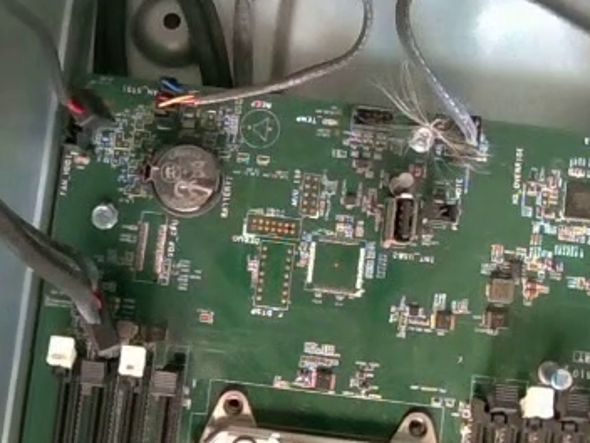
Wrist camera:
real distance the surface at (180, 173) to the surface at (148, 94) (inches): 1.1
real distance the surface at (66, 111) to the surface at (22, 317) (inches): 2.5
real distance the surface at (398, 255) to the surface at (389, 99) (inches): 2.1
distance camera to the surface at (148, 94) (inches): 8.1
